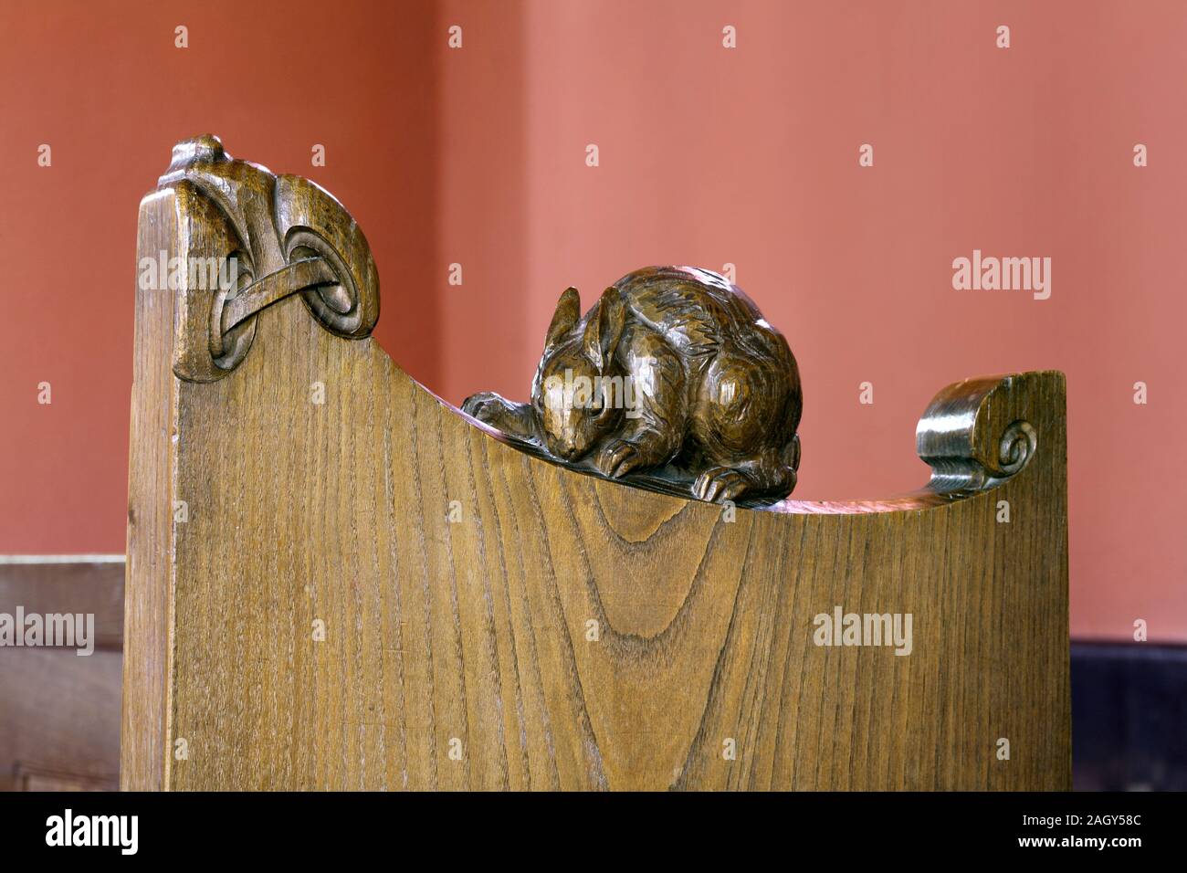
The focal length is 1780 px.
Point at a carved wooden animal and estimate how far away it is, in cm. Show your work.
Location: (664, 386)
Endpoints: (469, 398), (802, 405)
Apparent span = √((802 - 469)² + (405 - 398)²) = 333 px
Real span ≈ 16.0 cm
Depth = focal length · real span / apparent span = 1780 · 16.0 / 333 = 85.5 cm
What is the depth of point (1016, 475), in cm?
87.1
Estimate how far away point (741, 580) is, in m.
0.808
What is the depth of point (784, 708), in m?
0.811
